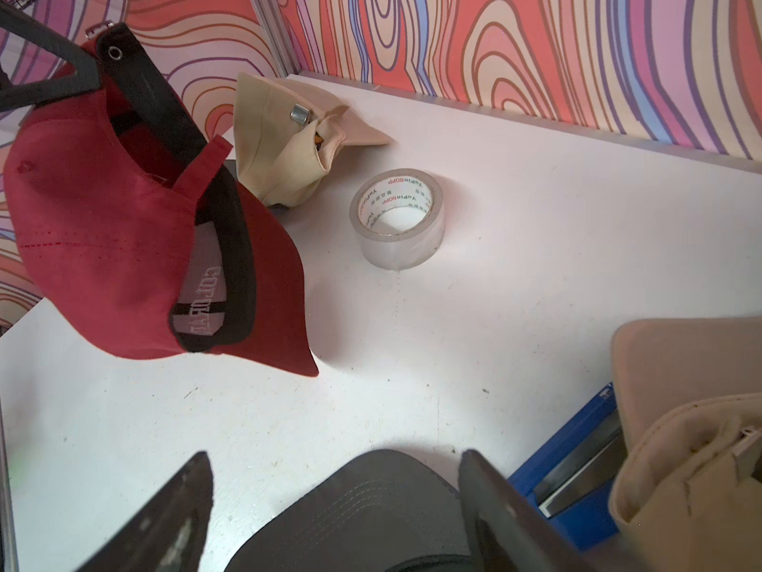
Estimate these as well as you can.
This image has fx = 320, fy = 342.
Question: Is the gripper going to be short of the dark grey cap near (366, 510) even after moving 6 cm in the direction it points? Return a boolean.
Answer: True

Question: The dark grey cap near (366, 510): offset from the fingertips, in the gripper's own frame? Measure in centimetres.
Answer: 1.9 right, 15.7 down and 8.1 forward

